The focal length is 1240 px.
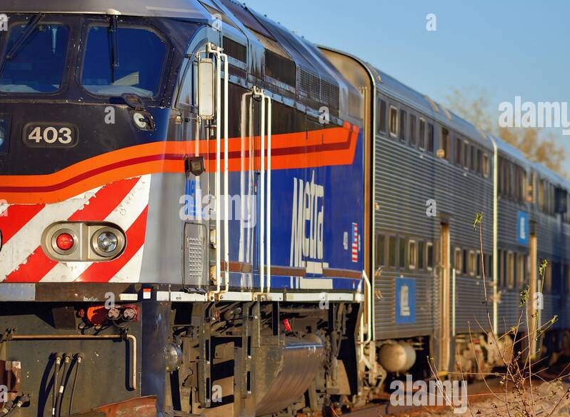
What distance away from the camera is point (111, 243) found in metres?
8.88

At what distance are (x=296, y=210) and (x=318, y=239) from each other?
1.11 metres

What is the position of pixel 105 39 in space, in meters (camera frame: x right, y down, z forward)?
(-1.39, -1.31, 9.56)

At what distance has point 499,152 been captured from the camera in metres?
24.9

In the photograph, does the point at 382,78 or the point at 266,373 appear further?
the point at 382,78

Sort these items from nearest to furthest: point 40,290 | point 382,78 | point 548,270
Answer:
1. point 40,290
2. point 382,78
3. point 548,270

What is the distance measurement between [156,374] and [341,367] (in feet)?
24.1

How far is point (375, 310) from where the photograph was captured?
1654 cm

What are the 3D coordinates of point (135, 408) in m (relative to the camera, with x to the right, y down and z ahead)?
(-1.07, 1.42, 8.75)

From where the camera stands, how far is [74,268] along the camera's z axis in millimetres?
8743

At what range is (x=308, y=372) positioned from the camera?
13.4 meters

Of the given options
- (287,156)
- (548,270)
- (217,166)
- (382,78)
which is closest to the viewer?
(217,166)

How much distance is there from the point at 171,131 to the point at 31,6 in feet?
4.86

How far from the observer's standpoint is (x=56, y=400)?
347 inches

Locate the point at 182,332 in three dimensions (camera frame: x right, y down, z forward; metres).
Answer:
(-0.85, 1.03, 10.19)

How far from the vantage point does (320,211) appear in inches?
546

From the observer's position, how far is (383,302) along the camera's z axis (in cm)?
1704

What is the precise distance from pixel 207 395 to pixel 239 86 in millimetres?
2761

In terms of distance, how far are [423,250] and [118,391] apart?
1130 cm

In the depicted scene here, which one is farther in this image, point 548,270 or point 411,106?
point 548,270

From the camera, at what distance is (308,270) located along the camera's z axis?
13.3 m

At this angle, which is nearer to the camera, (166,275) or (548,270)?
(166,275)

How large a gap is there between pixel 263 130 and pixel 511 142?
6223 cm
